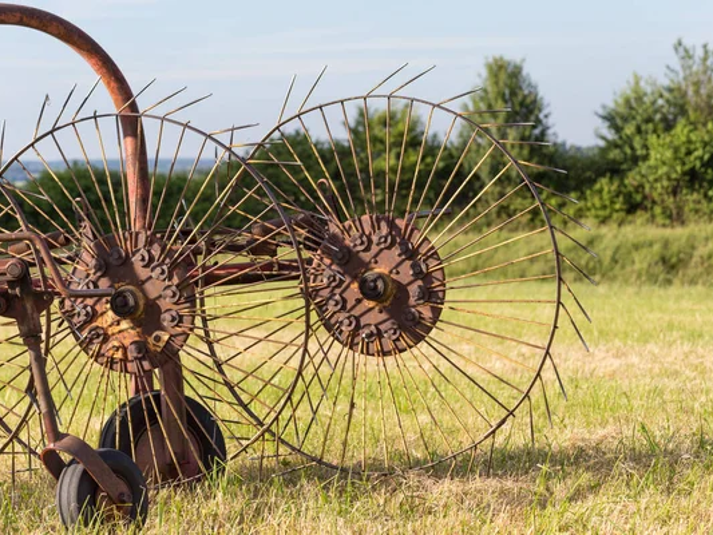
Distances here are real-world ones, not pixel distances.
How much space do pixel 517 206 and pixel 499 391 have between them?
61.6ft

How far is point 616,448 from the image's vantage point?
5.62 meters

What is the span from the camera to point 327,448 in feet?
19.4

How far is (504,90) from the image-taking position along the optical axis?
31.7 meters

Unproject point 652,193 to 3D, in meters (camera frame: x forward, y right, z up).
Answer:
(26.94, 7.12, 1.79)

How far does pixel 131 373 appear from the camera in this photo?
4635mm

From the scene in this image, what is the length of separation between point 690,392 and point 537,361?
2.29 metres

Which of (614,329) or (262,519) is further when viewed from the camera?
(614,329)

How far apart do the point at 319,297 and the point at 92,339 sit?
1.03 m

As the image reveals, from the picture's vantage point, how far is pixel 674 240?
57.4ft

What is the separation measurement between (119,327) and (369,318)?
1123 mm

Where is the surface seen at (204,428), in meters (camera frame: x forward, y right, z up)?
(4.84, -0.66, -0.70)

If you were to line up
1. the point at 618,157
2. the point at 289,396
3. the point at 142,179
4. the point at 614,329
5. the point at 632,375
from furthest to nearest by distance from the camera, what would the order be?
the point at 618,157 → the point at 614,329 → the point at 632,375 → the point at 142,179 → the point at 289,396

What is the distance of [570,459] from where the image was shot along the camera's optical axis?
552 centimetres

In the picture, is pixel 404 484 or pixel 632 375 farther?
pixel 632 375

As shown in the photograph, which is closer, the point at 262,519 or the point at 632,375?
the point at 262,519

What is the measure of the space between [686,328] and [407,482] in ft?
23.4

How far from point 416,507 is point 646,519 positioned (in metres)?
0.92

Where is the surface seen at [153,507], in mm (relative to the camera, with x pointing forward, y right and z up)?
(4556, -826, -975)

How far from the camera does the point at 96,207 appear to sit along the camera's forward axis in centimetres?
1822

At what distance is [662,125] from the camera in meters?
30.9

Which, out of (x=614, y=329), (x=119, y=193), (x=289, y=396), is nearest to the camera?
(x=289, y=396)

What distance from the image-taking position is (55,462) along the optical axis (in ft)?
13.5
